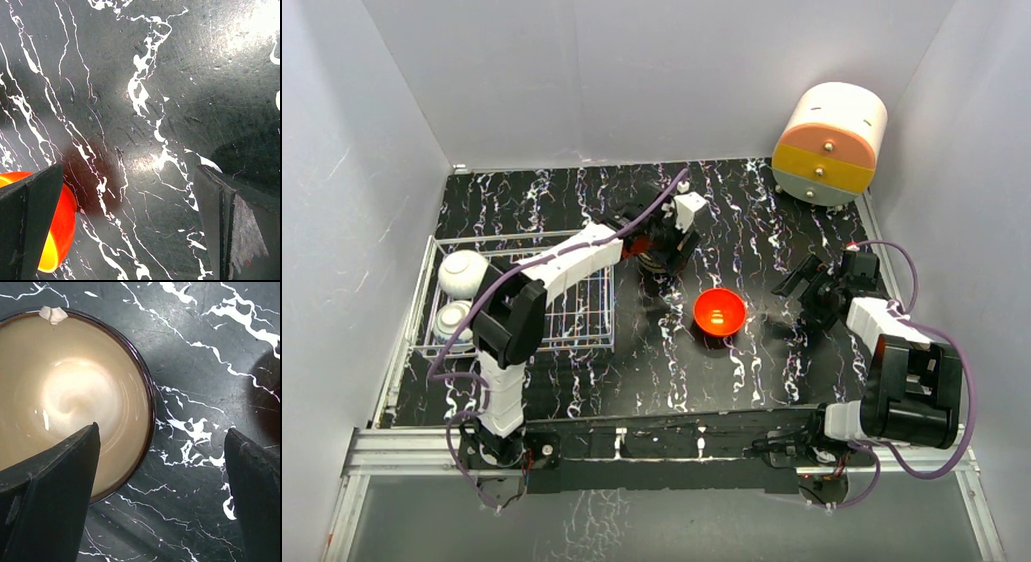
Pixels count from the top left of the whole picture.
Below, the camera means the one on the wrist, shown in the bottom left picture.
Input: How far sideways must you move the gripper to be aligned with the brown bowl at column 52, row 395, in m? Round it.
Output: 0.07 meters left, more or less.
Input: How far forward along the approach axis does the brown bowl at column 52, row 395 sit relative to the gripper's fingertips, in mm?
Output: Close to 43 millimeters.
